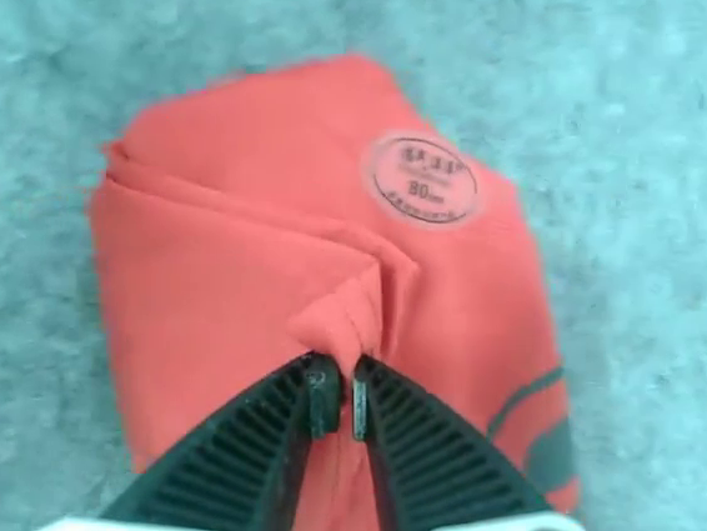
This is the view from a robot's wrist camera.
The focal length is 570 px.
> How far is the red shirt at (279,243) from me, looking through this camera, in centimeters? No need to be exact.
About 15cm.
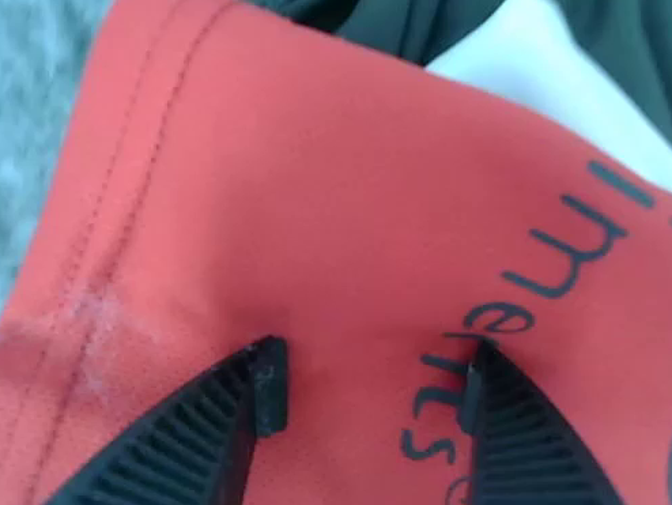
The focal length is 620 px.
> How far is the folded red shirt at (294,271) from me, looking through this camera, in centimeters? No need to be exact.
About 14cm.
